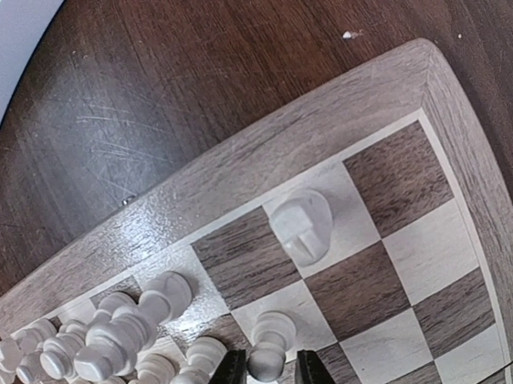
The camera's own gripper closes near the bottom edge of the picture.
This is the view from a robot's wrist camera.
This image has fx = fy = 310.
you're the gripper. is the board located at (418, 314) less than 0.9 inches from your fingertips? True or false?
false
